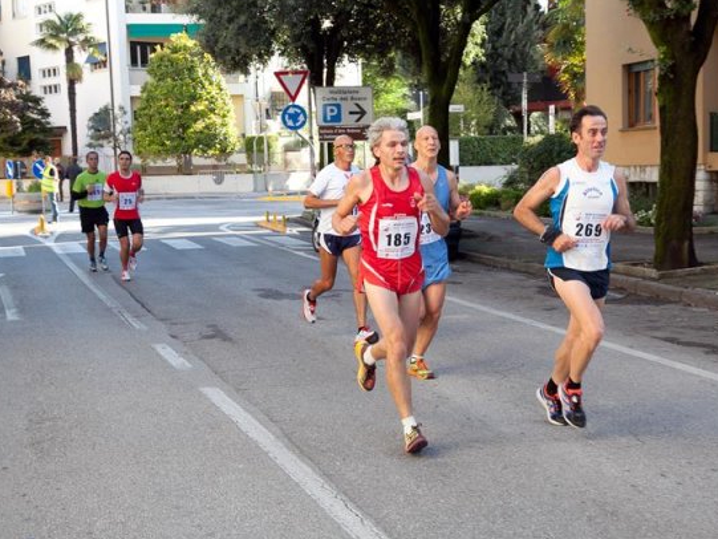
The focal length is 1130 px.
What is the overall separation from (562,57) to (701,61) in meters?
22.2

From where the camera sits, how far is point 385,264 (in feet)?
21.2

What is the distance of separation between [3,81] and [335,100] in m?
36.5

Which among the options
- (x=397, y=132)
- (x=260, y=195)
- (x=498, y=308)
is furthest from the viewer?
(x=260, y=195)

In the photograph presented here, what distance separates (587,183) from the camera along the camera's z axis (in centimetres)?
675

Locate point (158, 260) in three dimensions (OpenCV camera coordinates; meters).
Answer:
(-3.46, -0.15, 19.50)

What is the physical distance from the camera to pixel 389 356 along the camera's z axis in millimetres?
6318

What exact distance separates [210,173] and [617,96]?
113 feet

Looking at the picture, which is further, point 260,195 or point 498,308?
point 260,195

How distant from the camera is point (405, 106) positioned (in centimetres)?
7510

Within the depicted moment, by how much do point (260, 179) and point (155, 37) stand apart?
1206cm

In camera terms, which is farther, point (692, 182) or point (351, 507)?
point (692, 182)

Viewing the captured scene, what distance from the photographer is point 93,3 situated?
211ft

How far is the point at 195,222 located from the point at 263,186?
26.4m

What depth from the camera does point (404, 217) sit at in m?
6.47

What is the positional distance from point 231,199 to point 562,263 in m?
43.2

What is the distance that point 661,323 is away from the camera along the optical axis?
11528 mm

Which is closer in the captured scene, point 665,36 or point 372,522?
point 372,522

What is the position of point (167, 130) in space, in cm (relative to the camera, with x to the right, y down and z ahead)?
(-949, -689, 5602)

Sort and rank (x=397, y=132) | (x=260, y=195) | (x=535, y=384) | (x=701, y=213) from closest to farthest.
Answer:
1. (x=397, y=132)
2. (x=535, y=384)
3. (x=701, y=213)
4. (x=260, y=195)

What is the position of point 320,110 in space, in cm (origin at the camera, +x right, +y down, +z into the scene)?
(-87, -358, 2546)

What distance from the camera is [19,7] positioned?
69371 mm

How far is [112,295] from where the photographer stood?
14599 millimetres
